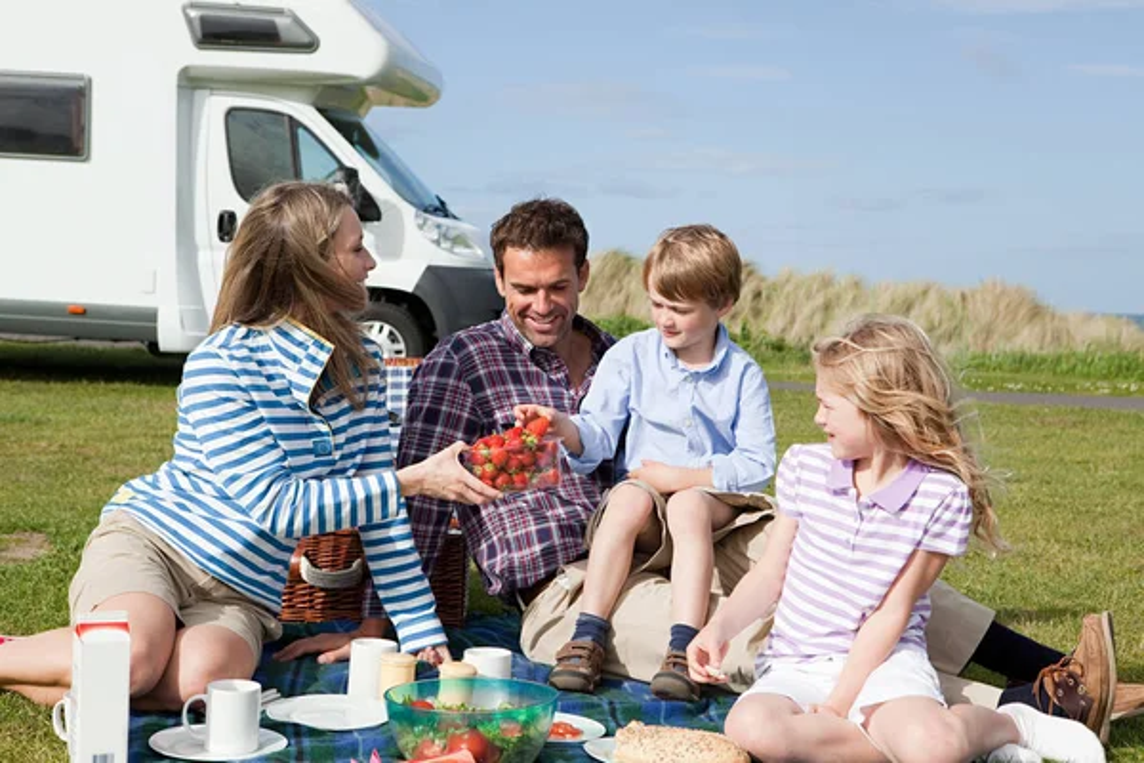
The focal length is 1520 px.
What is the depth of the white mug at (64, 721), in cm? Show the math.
Endpoints: (69, 692), (69, 758)
Physical size ≈ 13.9 cm
Apparent size = 758 − 692 = 66 px
Distance = focal length × physical size ÷ apparent size = 1520 × 13.9 ÷ 66 = 320.1 cm
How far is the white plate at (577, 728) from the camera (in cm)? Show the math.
Endpoints: (550, 727), (606, 731)
Physical size ≈ 13.3 cm
Apparent size = √((606 − 550)² + (731 − 727)²) = 56 px
Distance = focal length × physical size ÷ apparent size = 1520 × 13.3 ÷ 56 = 361.0 cm
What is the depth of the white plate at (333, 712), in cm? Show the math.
Endpoints: (264, 712), (386, 712)
Physical size ≈ 28.9 cm
Apparent size = 386 − 264 = 122 px
Distance = focal length × physical size ÷ apparent size = 1520 × 28.9 ÷ 122 = 360.1 cm
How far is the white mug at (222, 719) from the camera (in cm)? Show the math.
Endpoints: (227, 678), (227, 759)
Physical size ≈ 17.3 cm
Apparent size = 759 − 678 = 81 px
Distance = focal length × physical size ÷ apparent size = 1520 × 17.3 ÷ 81 = 324.6 cm
